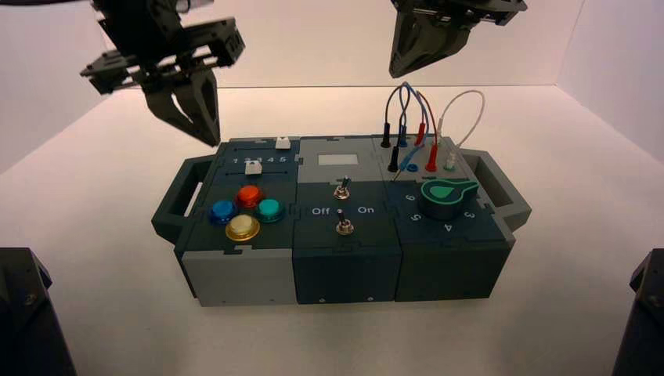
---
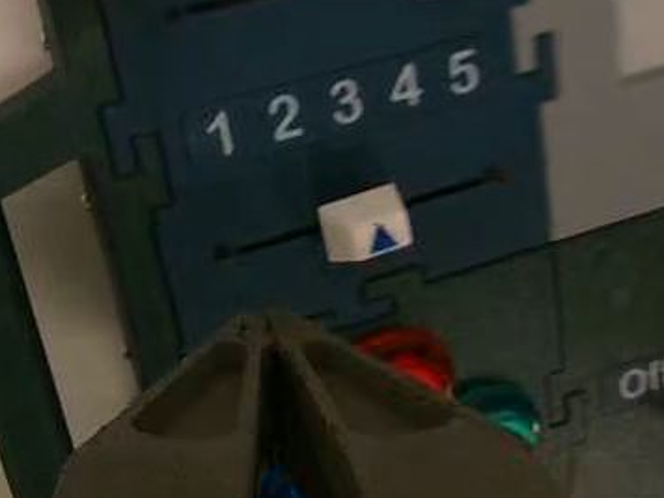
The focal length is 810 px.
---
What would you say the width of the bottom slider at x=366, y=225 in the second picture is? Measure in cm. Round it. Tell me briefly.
For the bottom slider at x=366, y=225 in the second picture, the width is 2 cm.
